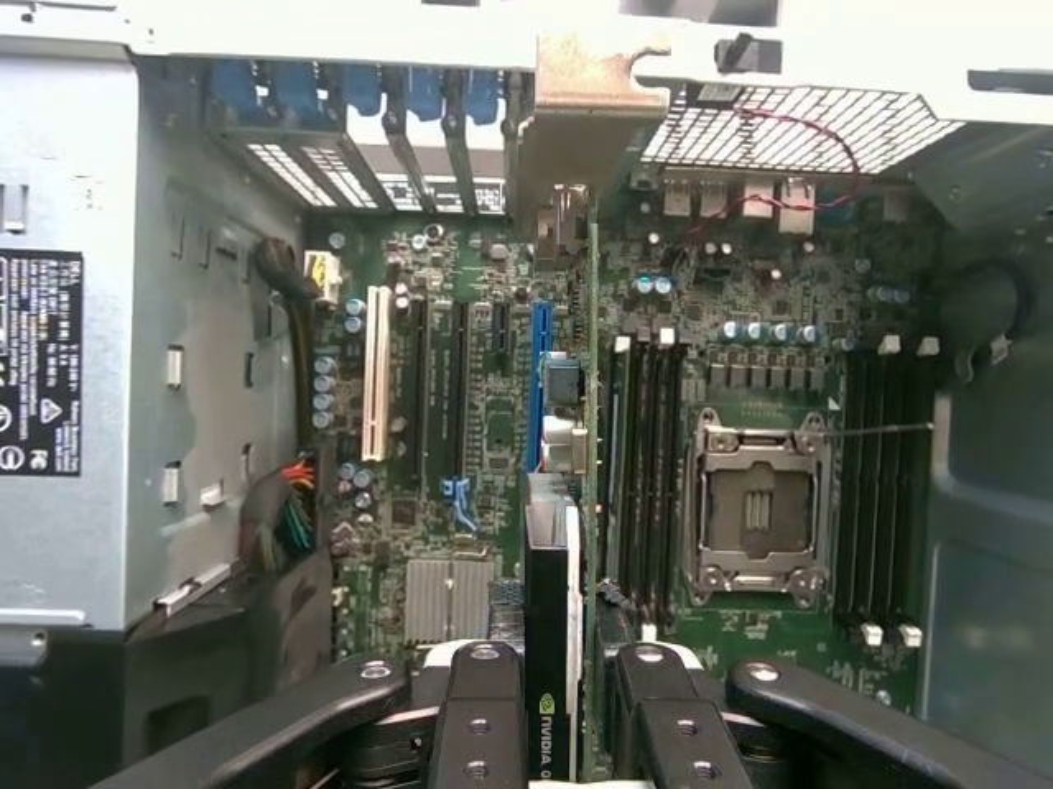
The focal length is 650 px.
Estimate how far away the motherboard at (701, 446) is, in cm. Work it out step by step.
Physical size ≈ 30.6 cm
Opposite edges: (333, 437), (925, 453)
Size in pixels = √((925 - 333)² + (453 - 437)²) = 592 px
Distance = focal length · physical size / size in pixels = 650 · 30.6 / 592 = 33.6 cm
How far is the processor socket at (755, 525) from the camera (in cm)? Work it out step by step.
Physical size ≈ 8.3 cm
Opposite edges: (753, 591), (758, 430)
Size in pixels = √((758 - 753)² + (591 - 430)²) = 161 px
Distance = focal length · physical size / size in pixels = 650 · 8.3 / 161 = 33.5 cm
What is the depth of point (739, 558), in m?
0.331
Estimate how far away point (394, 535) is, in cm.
33.2
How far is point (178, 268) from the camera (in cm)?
21.0
